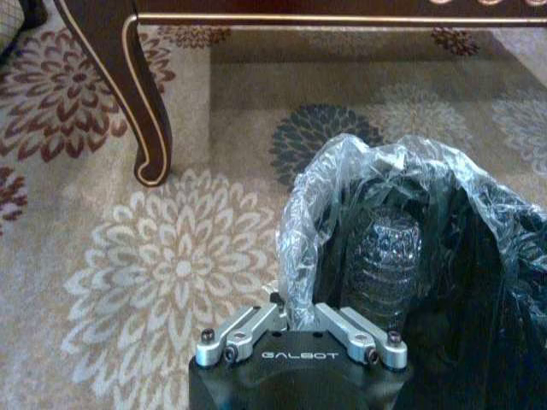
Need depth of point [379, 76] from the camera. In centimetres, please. 102.2cm
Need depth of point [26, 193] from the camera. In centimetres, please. 65.6cm
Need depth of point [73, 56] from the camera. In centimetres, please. 93.4cm
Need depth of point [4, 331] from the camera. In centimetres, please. 50.6cm
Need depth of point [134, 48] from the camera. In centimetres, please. 50.8cm
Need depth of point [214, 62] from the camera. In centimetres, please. 98.4cm
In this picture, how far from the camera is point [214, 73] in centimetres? 94.8cm
